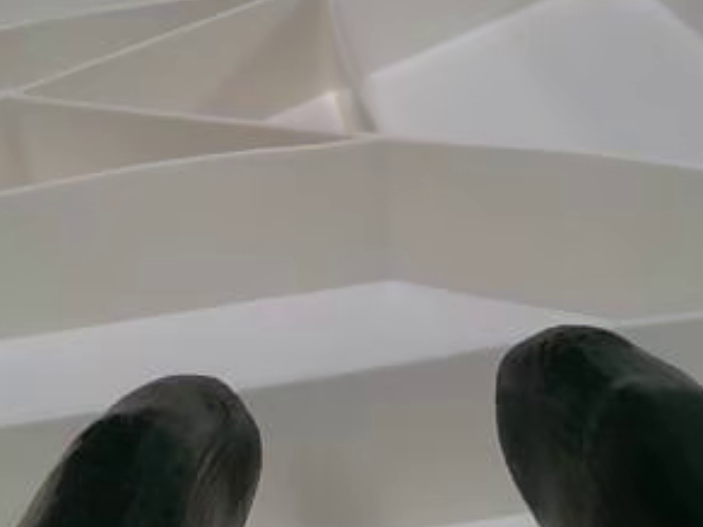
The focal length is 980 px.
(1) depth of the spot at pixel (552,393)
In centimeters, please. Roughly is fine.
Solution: approx. 9 centimeters
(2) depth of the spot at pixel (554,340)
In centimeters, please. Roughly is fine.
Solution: approx. 10 centimeters
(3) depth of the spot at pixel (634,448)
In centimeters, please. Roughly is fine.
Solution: approx. 7 centimeters
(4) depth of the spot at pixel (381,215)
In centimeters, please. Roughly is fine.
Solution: approx. 18 centimeters
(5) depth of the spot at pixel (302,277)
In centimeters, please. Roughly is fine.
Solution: approx. 19 centimeters
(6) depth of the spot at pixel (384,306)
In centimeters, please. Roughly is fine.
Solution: approx. 18 centimeters
